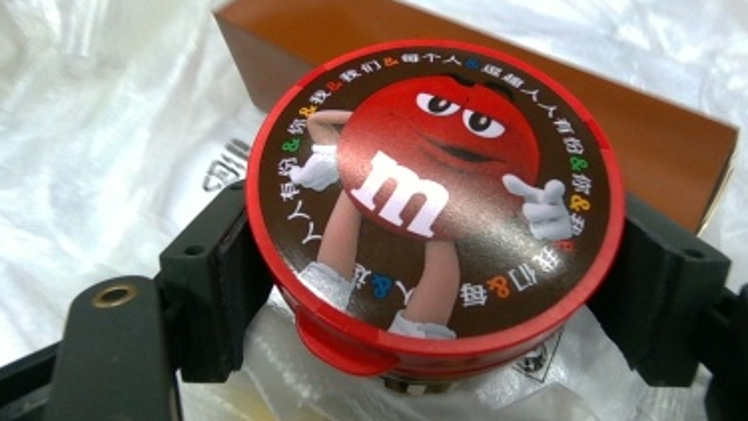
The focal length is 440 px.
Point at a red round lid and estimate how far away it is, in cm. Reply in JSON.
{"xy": [437, 192], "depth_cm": 7.6}
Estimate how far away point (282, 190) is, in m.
0.08
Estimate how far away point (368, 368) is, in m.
0.07
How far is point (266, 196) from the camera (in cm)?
7.6
